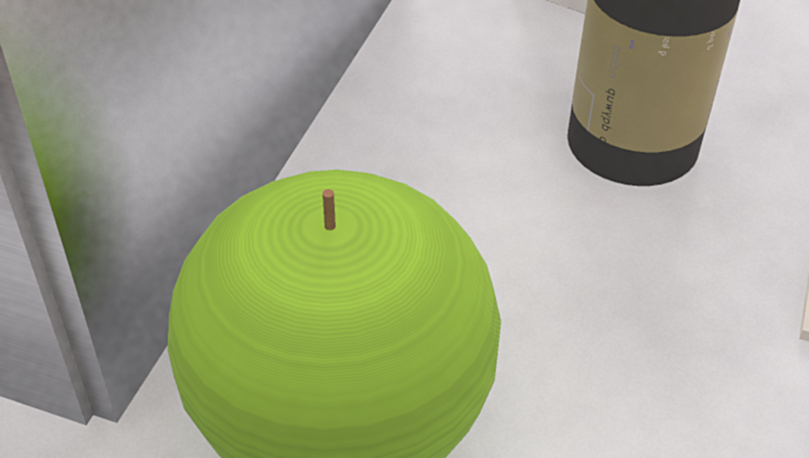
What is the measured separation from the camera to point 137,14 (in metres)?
0.252

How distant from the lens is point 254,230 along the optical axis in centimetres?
24.8

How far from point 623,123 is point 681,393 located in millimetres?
87

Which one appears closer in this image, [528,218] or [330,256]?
[330,256]

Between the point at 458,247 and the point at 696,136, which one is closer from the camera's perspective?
the point at 458,247

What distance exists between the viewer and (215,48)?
29.4 cm

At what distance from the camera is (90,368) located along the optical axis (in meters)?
0.281

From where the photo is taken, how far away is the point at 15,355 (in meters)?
0.283

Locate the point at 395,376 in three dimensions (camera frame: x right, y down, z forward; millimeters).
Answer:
(-2, 31, 236)

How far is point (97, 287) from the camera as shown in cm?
26.7

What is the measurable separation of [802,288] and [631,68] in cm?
8.3

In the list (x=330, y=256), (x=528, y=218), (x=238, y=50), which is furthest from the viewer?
(x=528, y=218)

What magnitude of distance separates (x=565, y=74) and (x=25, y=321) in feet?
0.698

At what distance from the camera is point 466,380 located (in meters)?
0.248

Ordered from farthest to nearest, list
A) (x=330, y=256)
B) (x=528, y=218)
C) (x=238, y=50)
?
(x=528, y=218) → (x=238, y=50) → (x=330, y=256)

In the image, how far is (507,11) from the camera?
1.400ft

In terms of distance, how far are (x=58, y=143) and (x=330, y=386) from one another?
0.076 metres

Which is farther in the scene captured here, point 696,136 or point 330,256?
point 696,136

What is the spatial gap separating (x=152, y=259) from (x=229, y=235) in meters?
0.048

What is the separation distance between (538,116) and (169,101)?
0.149 meters

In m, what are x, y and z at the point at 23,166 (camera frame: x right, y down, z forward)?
(-0.079, -0.013, 0.232)

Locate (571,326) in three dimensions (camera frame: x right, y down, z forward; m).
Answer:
(0.048, 0.028, 0.321)

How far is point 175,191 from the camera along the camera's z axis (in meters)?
0.294
